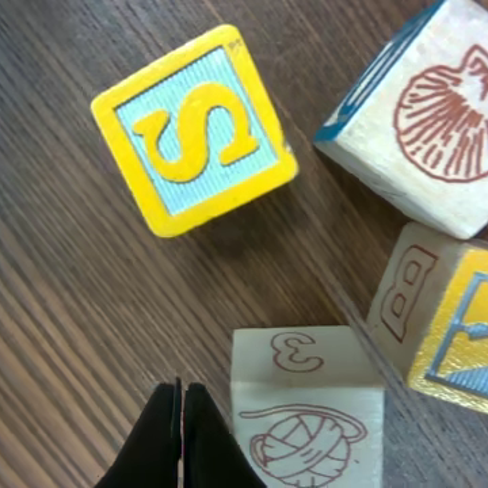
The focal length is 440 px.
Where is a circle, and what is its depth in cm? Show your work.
Location: (305, 452)
Edge pixels: (250, 446), (350, 446)
Size in pixels = 350 - 250 = 100 px
Real size ≈ 2.0 cm
Depth = focal length × real size / size in pixels = 440 × 2.0 / 100 = 8.8 cm
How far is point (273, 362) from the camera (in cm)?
9.8
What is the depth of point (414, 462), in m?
0.120
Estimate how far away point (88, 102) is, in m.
0.111
